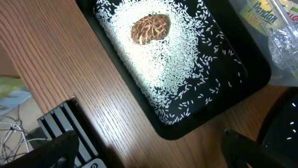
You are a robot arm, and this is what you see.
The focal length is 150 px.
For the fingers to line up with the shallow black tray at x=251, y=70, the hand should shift 163 mm to the right.
